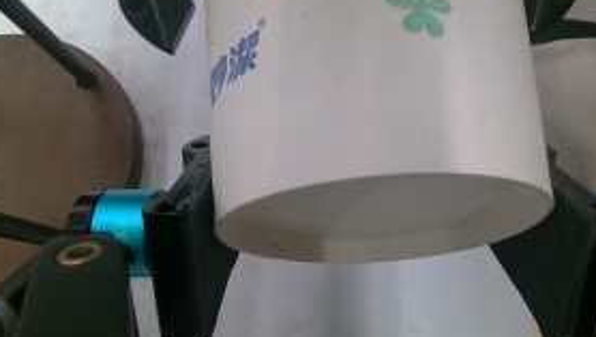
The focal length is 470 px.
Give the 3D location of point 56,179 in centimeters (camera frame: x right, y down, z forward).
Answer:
(-9.1, 0.4, 18.0)

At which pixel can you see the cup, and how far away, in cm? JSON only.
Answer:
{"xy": [371, 119], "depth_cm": 5.3}

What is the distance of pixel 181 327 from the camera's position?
0.263ft

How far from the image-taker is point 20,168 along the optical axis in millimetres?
182

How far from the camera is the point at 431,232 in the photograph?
0.080 m

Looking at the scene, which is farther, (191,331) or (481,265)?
(481,265)

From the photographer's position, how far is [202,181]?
0.083m

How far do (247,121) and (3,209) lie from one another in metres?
0.157

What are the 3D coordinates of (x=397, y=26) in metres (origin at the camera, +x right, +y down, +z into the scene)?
(0.012, -0.017, 0.054)

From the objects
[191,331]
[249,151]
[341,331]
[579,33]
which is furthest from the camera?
[579,33]

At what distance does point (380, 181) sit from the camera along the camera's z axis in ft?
0.180

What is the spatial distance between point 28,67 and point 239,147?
0.171 m

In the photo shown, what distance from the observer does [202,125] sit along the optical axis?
0.197m

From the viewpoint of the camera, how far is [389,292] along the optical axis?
0.176m

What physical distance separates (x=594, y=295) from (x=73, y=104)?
0.608 feet

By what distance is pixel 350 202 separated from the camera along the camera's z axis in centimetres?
6.2

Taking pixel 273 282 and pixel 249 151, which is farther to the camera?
pixel 273 282
